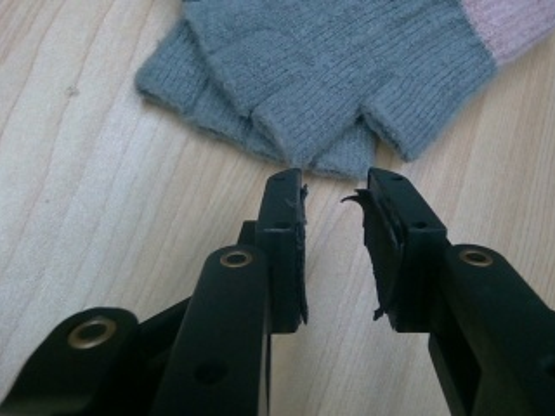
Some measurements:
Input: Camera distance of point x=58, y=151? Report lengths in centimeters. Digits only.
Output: 13.7
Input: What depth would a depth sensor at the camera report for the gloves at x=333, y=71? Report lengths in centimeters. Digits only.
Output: 14.6
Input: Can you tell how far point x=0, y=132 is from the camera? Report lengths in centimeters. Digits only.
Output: 13.6
